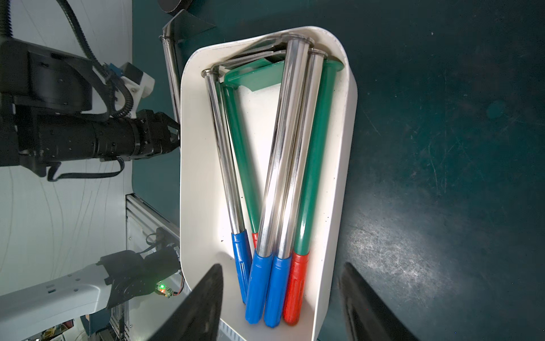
- remaining stroke from fingertips to the storage box seen at 205,226 (centimeters): 22
- the storage box seen at 205,226 left/right of gripper: left
